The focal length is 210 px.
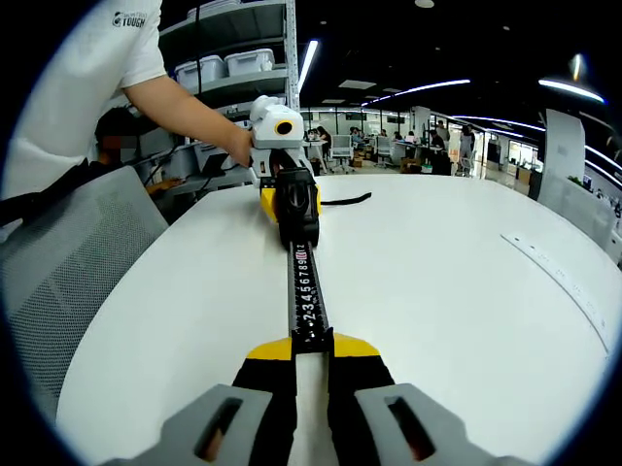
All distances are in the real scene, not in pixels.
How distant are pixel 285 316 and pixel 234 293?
0.06m

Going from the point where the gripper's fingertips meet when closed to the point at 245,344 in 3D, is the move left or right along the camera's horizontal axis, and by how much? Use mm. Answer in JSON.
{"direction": "left", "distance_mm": 52}

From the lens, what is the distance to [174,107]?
10.55 inches

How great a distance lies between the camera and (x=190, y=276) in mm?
194

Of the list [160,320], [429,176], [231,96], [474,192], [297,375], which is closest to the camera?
[297,375]

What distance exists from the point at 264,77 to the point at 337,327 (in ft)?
3.59

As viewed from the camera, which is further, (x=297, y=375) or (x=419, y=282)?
(x=419, y=282)

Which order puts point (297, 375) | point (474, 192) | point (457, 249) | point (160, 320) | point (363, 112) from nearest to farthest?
point (297, 375)
point (160, 320)
point (457, 249)
point (474, 192)
point (363, 112)

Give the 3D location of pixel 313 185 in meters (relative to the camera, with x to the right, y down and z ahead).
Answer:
(-0.002, -0.060, 0.226)

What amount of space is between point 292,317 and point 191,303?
3.96 inches

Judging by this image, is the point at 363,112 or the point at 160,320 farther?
the point at 363,112

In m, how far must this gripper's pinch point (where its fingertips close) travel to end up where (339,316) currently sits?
0.03

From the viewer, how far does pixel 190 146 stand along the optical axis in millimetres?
1106

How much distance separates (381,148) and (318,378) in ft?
17.75

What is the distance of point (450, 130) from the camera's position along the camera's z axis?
426.7 centimetres

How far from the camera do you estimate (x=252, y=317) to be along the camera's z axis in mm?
147

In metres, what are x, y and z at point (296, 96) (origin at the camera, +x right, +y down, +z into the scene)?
(-0.088, -0.698, 0.825)

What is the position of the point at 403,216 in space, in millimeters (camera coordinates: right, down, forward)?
(141, -36, 303)

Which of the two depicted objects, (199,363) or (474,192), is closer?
(199,363)

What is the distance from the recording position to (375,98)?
476.8 cm

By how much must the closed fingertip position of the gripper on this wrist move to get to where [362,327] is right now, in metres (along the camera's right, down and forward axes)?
(0.030, 0.001, 0.009)

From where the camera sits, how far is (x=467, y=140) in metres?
3.70

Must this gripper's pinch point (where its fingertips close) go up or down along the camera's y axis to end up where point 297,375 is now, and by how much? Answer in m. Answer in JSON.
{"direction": "down", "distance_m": 0.020}

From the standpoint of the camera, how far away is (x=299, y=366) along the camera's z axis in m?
0.11

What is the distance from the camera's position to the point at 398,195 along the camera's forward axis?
0.41 m

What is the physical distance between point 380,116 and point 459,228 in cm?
614.0

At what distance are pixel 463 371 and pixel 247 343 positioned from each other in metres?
0.15
